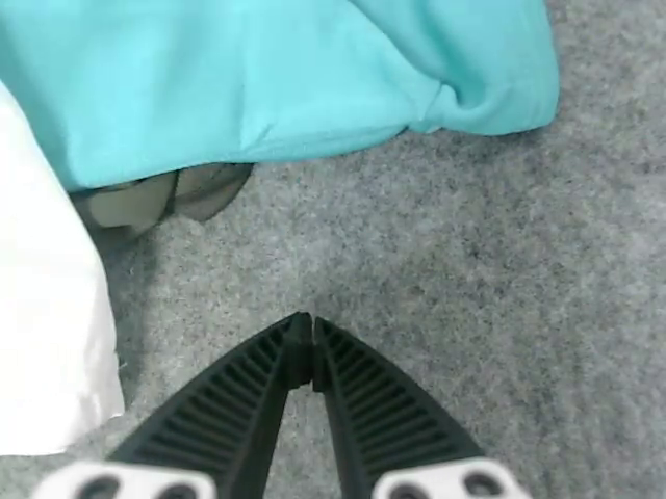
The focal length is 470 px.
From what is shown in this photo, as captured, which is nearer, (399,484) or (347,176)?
(399,484)

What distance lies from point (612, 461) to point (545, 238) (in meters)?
0.06

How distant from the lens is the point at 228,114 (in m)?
0.13

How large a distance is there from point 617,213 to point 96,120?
0.15 m

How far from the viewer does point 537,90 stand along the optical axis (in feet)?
0.43

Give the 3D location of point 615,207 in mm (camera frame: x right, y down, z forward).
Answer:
(79, -12, 137)

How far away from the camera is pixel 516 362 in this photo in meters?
0.13

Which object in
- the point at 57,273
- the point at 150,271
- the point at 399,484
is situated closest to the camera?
the point at 399,484

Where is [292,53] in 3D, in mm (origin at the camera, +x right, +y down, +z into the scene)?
(-14, -55, 132)

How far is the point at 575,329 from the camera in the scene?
134mm

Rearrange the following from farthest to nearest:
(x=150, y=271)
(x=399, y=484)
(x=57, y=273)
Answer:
(x=150, y=271) > (x=57, y=273) > (x=399, y=484)

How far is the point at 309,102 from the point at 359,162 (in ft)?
0.08

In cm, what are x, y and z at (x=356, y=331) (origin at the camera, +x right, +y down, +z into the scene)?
(0.4, 2.4, 13.6)

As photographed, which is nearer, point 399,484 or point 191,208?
point 399,484

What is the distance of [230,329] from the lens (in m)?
0.14

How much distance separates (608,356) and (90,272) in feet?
0.47

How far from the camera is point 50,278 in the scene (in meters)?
0.12

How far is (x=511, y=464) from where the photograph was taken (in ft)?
0.43

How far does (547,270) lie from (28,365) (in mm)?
143

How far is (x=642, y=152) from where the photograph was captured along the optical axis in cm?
13.8

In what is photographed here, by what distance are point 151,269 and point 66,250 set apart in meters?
0.03

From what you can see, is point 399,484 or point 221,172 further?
point 221,172

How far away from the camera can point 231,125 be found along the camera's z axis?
0.13 meters
